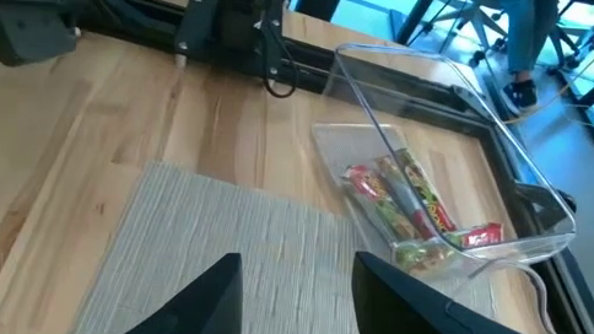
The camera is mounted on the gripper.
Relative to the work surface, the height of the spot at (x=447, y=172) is 0.00 m.
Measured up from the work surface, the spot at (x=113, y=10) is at 0.03 m.
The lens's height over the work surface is 0.29 m.
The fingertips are 0.20 m off the work surface.
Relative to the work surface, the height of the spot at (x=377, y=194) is 0.02 m.
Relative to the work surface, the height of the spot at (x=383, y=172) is 0.02 m.
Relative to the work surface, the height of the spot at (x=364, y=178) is 0.02 m.
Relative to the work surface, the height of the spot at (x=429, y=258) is 0.03 m.
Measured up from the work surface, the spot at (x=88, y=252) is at 0.00 m.
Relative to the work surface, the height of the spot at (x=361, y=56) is 0.02 m.
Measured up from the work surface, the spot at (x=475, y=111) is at 0.02 m.
